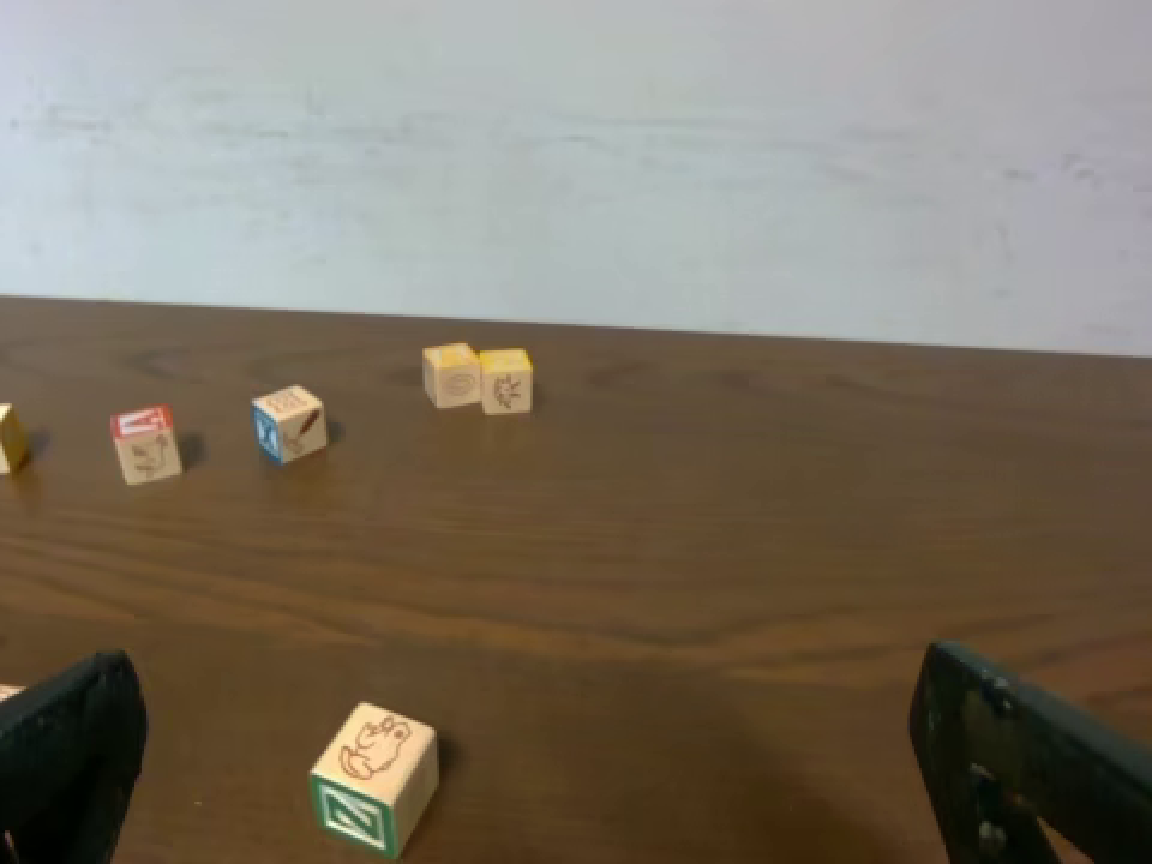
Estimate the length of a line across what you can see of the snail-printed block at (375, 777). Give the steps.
Real span ~ 3.8 cm
Edge pixels: (324, 752), (427, 803)
Apparent span = sqrt((427 - 324)**2 + (803 - 752)**2) = 115 px
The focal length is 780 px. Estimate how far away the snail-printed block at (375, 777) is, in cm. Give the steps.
Depth = focal length * real span / apparent span = 780 * 3.8 / 115 = 25.8 cm
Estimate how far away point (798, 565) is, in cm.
36.9
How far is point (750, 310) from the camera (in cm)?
58.0
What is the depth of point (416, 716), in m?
0.29
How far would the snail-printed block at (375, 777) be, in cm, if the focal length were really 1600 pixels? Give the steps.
Depth = focal length * real span / apparent span = 1600 * 3.8 / 115 = 52.9 cm
